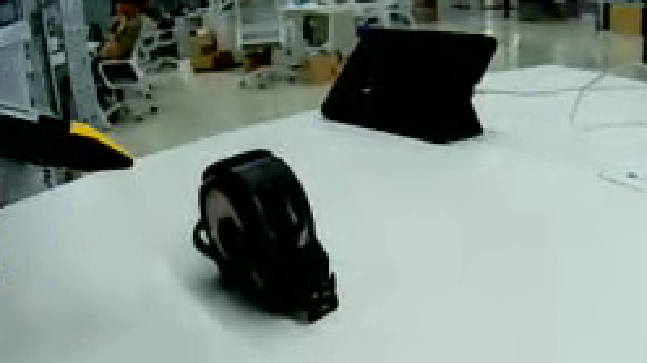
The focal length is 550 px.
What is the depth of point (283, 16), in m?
4.768
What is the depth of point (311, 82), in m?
4.474
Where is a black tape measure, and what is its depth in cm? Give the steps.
Position in the image: (254, 231)
Edge pixels: (229, 160), (281, 311)
Apparent span = sqrt((281 - 229)^2 + (311 - 160)^2) = 160 px
Actual span: about 9.5 cm
Depth = focal length * actual span / apparent span = 550 * 9.5 / 160 = 32.7 cm
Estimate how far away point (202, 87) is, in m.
4.638
